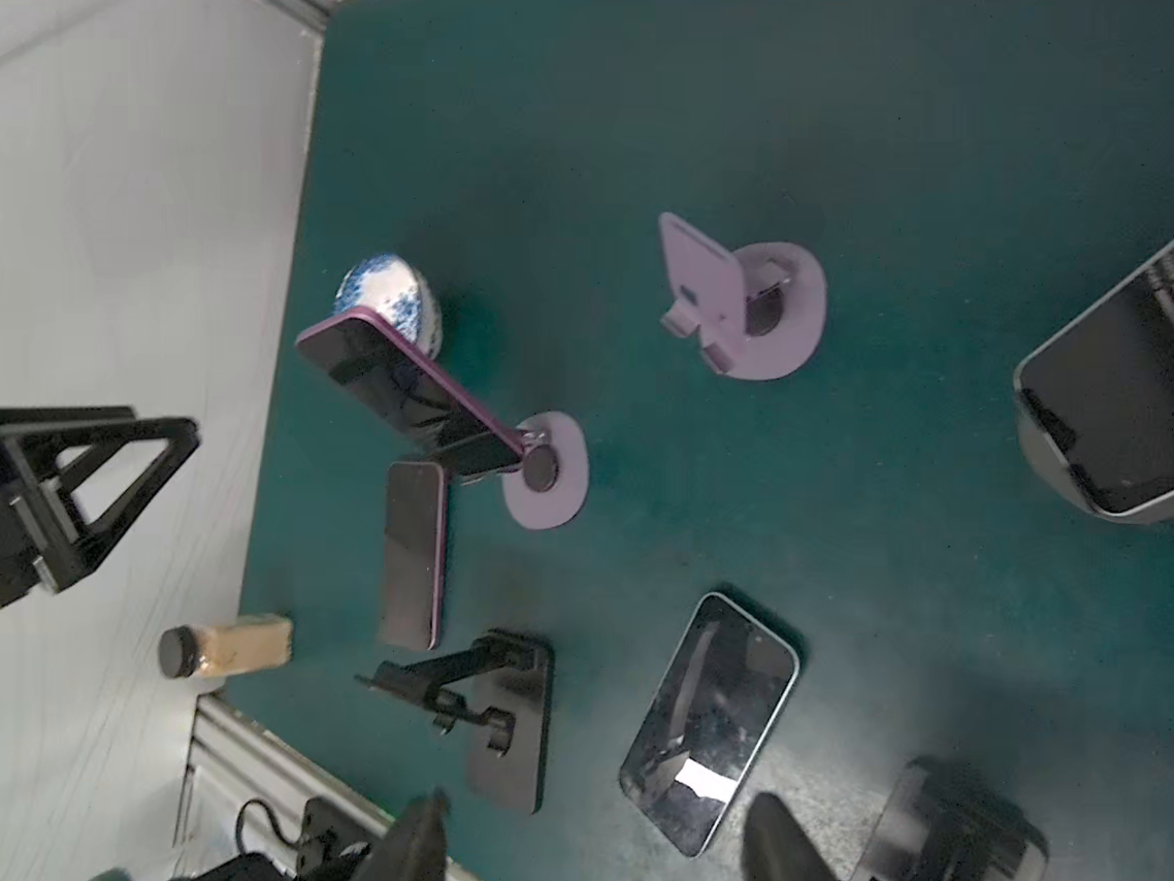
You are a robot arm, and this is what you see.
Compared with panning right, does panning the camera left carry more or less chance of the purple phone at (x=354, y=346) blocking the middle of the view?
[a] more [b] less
[a]
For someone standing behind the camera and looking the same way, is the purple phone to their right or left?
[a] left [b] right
[a]
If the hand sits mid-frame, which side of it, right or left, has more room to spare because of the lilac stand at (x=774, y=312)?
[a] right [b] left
[b]
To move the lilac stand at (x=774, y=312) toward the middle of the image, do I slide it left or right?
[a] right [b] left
[b]
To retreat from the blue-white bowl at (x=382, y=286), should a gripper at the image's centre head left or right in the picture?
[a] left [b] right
[b]
